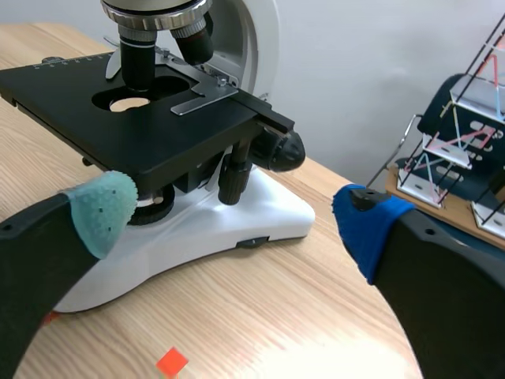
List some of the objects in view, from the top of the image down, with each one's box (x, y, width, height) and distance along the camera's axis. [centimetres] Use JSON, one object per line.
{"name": "white and black microscope", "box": [0, 0, 315, 313], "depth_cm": 21.4}
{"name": "orange square sticker", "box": [43, 312, 16, 14], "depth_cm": 27.0}
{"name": "orange square sticker", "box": [156, 347, 33, 30], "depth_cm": 26.5}

